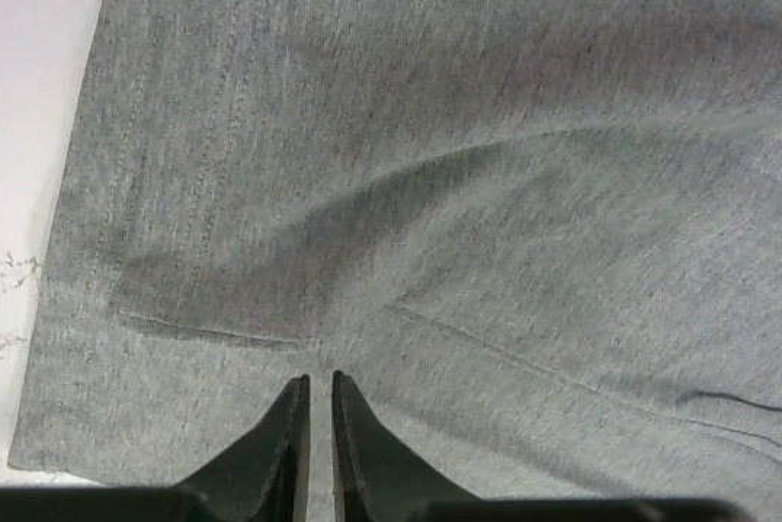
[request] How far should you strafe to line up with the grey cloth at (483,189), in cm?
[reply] For the grey cloth at (483,189): 4.9 centimetres to the right.
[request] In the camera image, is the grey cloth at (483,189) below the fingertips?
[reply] No.
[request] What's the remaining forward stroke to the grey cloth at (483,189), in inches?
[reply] Approx. 2.2 inches.
